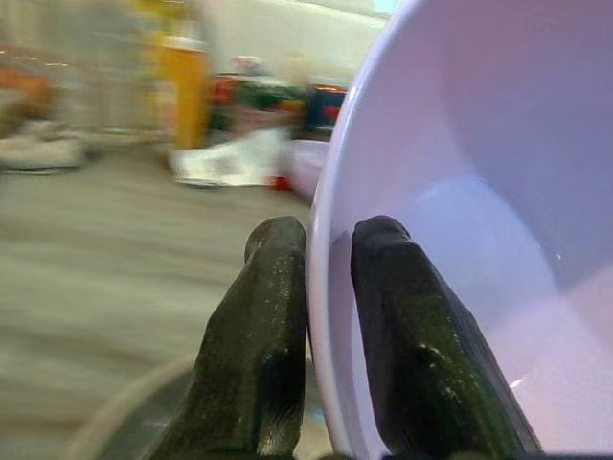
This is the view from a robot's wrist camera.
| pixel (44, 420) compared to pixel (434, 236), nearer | Pixel (434, 236) |
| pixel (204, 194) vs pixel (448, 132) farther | Pixel (204, 194) |
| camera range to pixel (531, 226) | 5.4 inches |
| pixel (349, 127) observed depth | 3.1 inches |
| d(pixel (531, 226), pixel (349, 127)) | 3.7 inches |
